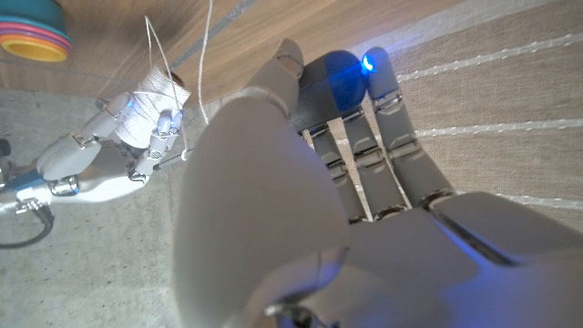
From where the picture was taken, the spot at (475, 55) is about 33.8 centimetres away.
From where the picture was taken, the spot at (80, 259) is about 66.1 centimetres away.
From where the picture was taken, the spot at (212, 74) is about 57.4 centimetres away.
